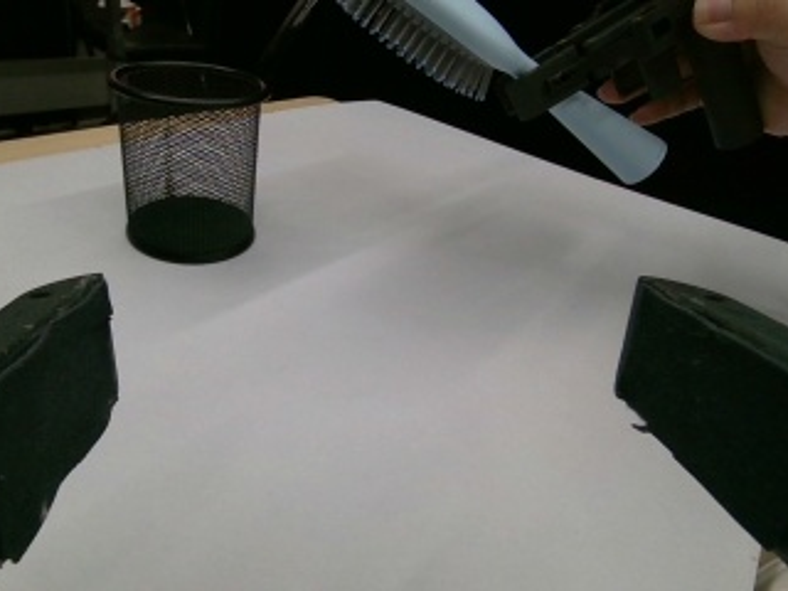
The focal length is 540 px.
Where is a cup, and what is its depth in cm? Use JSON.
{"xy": [185, 104], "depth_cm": 27.0}
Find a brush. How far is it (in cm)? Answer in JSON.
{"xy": [442, 33], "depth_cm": 29.2}
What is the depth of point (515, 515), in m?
0.21
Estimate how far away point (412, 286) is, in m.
0.34
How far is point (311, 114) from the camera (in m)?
0.62
